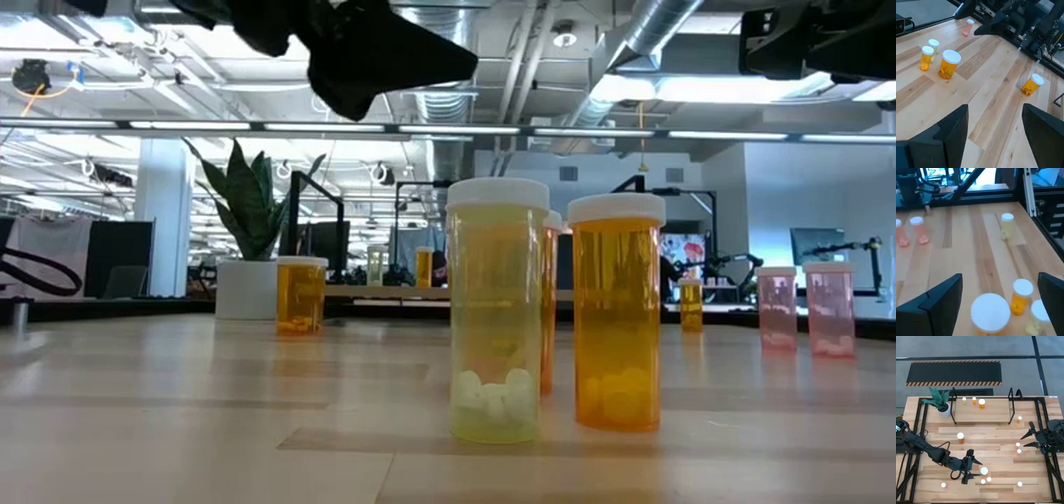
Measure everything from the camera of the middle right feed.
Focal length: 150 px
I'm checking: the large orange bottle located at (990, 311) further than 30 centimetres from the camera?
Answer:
No
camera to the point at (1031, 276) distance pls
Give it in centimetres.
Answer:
28.6 centimetres
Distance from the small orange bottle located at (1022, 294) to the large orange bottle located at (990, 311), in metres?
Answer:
0.049 metres
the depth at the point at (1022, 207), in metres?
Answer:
0.502 metres
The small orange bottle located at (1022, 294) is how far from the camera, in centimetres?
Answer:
18.9 centimetres
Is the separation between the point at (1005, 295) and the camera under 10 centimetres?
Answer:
No
